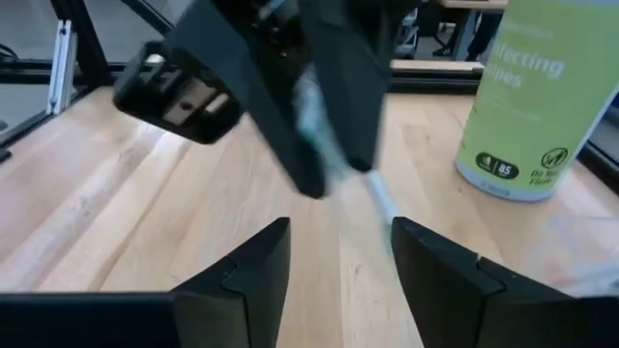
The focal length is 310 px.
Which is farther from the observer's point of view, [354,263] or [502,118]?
[502,118]

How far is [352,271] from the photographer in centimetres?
25.6

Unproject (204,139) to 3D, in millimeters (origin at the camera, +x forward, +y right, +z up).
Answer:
(178, -61, 21)

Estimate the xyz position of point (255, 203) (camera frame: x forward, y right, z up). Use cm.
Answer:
(31.9, -5.6, -2.8)

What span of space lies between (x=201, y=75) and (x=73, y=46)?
52.6 centimetres

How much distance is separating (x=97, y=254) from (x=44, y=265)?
39 millimetres

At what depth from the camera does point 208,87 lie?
0.144 m

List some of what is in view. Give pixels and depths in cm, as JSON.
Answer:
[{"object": "slim wrapped toothbrush", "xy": [333, 159], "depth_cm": 8.5}]

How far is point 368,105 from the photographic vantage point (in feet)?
0.279

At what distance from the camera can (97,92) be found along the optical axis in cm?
53.7

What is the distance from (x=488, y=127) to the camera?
0.305 m

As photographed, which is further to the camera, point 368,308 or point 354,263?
point 354,263

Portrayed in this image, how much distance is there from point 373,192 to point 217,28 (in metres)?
0.258

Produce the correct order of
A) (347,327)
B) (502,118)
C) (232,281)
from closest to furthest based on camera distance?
1. (232,281)
2. (347,327)
3. (502,118)

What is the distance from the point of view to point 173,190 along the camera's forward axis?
1.090ft

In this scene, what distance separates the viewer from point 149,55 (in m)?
0.133

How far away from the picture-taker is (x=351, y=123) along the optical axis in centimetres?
7.8

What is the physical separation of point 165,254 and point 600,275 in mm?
360
